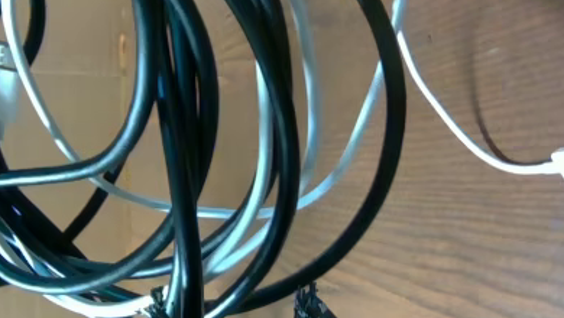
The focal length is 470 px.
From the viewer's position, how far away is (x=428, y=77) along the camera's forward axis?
25.2 centimetres

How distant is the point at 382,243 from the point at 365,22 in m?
0.132

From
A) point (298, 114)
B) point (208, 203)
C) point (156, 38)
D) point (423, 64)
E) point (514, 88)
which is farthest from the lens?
point (208, 203)

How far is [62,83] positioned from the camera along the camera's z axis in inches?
33.66

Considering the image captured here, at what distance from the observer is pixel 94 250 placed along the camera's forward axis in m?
0.865

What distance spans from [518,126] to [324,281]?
6.77 inches

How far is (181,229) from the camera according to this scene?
0.097m

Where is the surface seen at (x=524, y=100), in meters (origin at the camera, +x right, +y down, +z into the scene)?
(0.099, -0.024, 0.209)

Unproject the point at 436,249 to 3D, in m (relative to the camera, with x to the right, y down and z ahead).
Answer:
(0.077, 0.046, 0.249)

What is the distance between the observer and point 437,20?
246 mm

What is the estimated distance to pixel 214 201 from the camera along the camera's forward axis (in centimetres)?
51.0

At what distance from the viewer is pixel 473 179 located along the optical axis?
23.0 cm

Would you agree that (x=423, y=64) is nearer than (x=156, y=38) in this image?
No

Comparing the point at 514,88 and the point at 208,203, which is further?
the point at 208,203

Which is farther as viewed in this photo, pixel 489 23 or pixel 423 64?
pixel 423 64

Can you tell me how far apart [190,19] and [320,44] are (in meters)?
0.243

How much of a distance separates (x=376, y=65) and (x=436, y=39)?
0.142 ft

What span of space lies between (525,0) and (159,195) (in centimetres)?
58.3

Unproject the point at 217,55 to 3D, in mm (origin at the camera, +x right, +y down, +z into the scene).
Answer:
(-69, -109, 495)

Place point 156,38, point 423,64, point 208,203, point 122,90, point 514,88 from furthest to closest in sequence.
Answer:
point 122,90 → point 208,203 → point 423,64 → point 514,88 → point 156,38

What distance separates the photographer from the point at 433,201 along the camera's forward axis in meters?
0.250

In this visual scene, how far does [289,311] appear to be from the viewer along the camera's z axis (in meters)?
0.375

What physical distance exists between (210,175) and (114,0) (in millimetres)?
574
